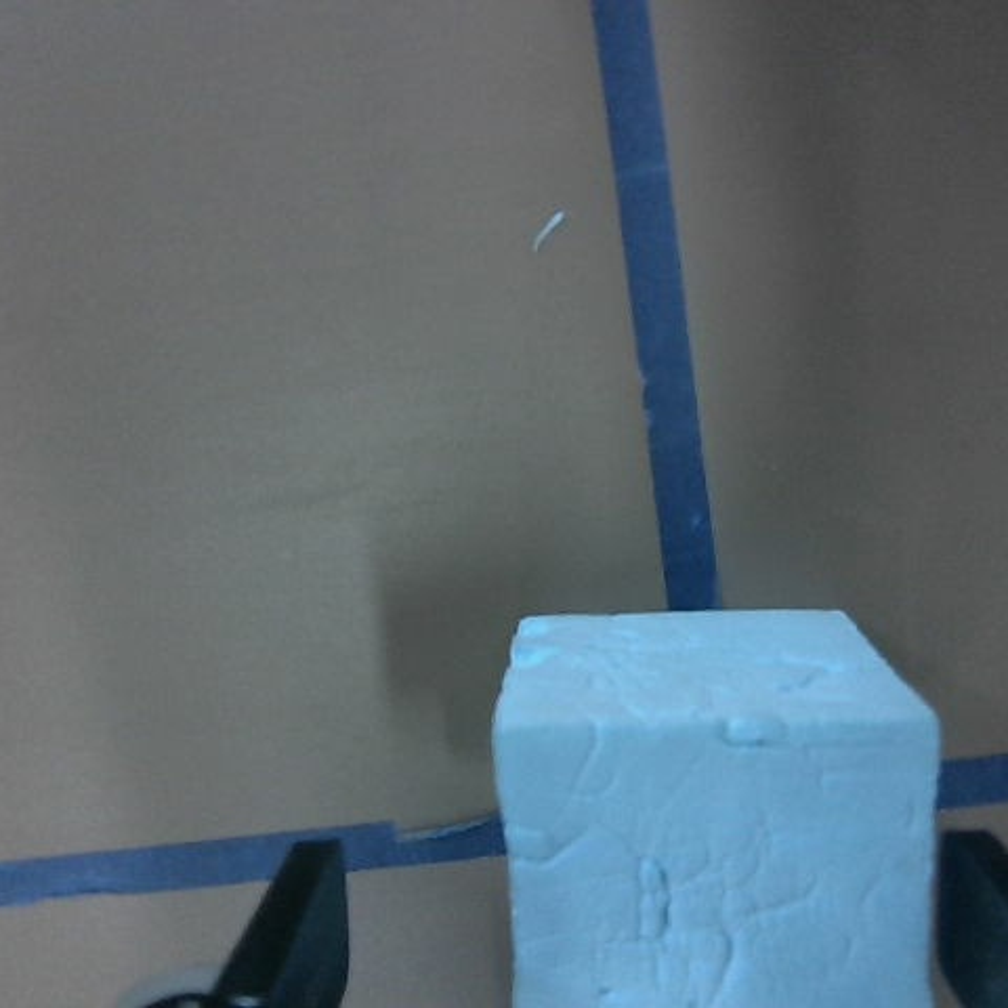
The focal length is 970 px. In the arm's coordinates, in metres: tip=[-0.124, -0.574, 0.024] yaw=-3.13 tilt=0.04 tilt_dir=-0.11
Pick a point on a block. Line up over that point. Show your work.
Block: pixel (719, 775)
Going straight down, the gripper lands at: (635, 857)
Error right in the image ≈ 0.010 m
Error up in the image ≈ 0.026 m
Image right, in the arm's axes = (cos(yaw), sin(yaw)) = (cos(-3.13), sin(-3.13)) = (-1.000, -0.012)
Image up, in the arm's axes = (-sin(yaw), cos(yaw)) = (0.012, -1.000)
Move = error right · image right + error up · image up = 0.010 · (-1.000, -0.012) + 0.026 · (0.012, -1.000) = (-0.010, -0.026) m
Goal = tip + move = (-0.124, -0.574) + (-0.010, -0.026) = (-0.134, -0.600) m
Distance to move = √((-0.010)² + (-0.026)²) = 0.028 m
Lined up already (within 0.02 m)? 0.028 ≥ 0.02, so no
